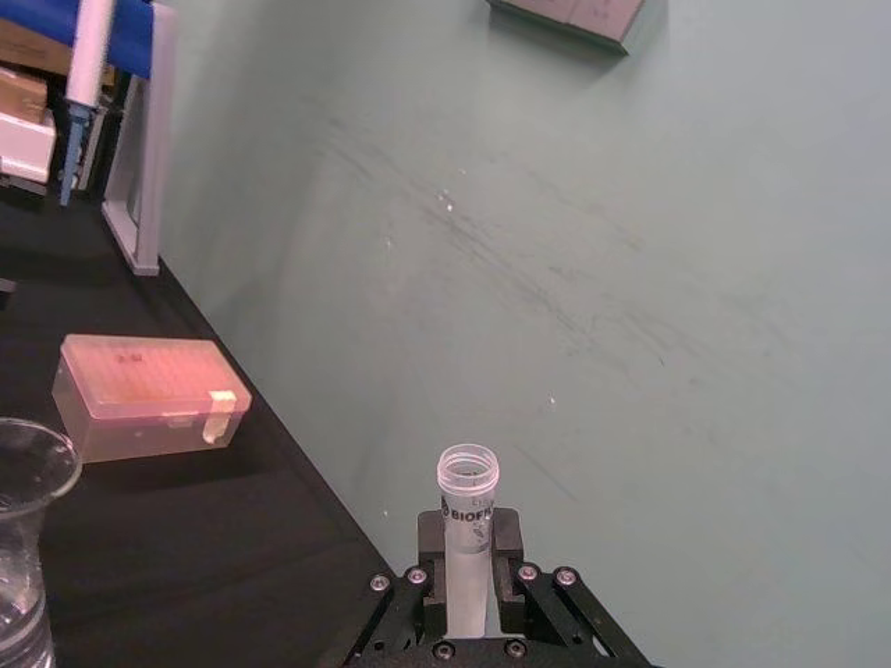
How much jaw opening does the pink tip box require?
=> 9.2 centimetres
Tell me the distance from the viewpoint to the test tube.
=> 14.6 centimetres
